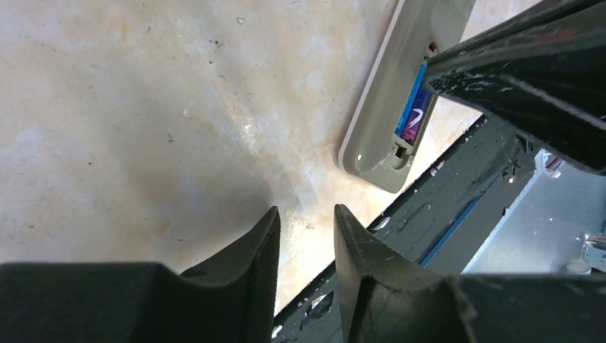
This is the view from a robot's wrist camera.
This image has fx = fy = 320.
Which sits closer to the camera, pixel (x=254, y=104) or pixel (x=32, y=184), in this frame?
Pixel (x=32, y=184).

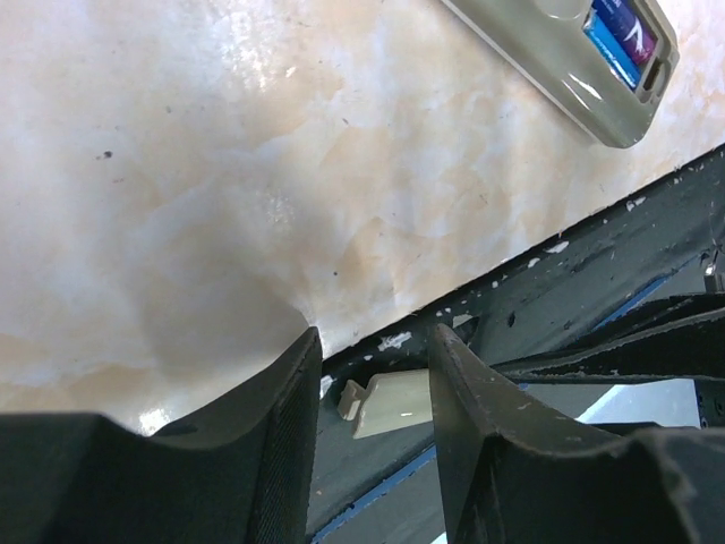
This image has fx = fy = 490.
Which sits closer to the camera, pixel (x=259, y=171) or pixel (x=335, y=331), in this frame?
Pixel (x=259, y=171).

